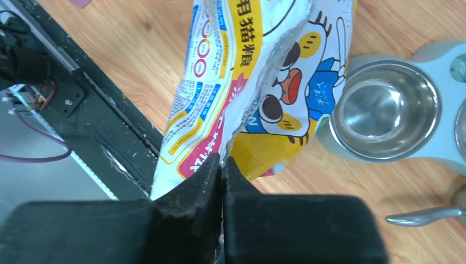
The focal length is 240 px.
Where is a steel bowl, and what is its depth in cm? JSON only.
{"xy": [386, 115], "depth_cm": 34.0}
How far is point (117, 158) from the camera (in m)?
0.437
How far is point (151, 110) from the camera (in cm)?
41.4
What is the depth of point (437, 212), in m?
0.324
